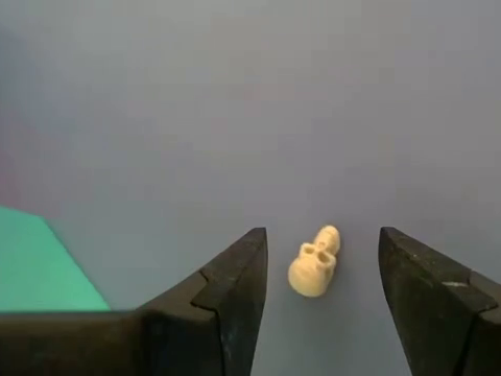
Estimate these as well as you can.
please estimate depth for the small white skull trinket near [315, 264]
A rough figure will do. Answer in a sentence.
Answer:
The camera is separated from the small white skull trinket near [315, 264] by 117 mm.
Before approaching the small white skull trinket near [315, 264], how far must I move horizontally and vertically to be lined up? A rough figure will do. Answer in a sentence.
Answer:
The sideways and vertical offset from the gripper's axis to the small white skull trinket near [315, 264] is 2 mm to the left and 10 mm down.
